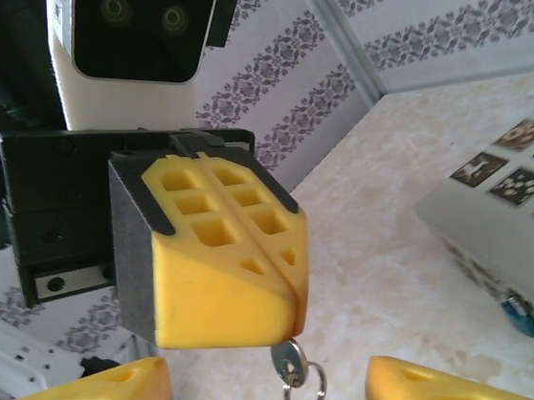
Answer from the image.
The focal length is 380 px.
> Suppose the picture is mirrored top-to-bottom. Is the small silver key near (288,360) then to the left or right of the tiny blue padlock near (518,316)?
left
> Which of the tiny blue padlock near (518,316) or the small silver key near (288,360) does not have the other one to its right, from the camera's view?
the tiny blue padlock
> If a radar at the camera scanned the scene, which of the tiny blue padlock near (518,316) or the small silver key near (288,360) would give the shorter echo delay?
the small silver key
